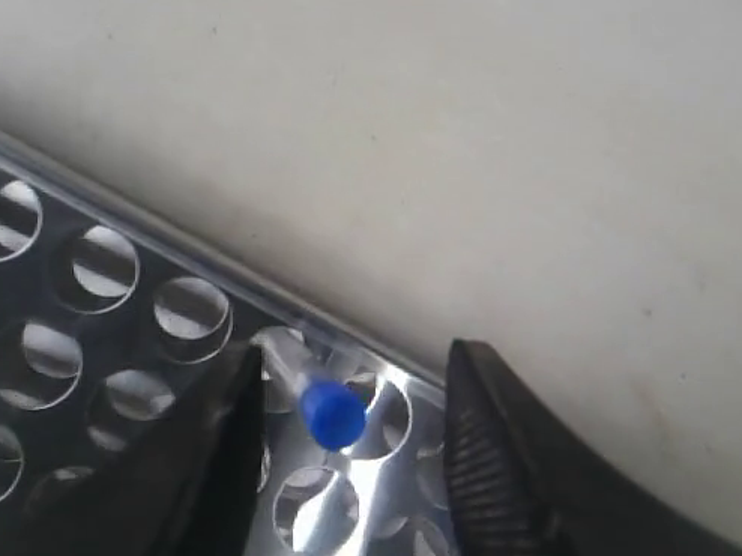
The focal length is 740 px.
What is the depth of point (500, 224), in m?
0.28
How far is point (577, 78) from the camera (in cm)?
29.3
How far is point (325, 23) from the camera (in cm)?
27.5
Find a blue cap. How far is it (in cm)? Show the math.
Position in the image: (335, 415)
Endpoints: (307, 389), (357, 439)
Span in pixels = sqrt((357 - 307)**2 + (439 - 389)**2) = 71 px
Physical span ~ 1.5 cm
Distance = focal length * physical span / span in pixels = 740 * 1.5 / 71 = 15.6 cm
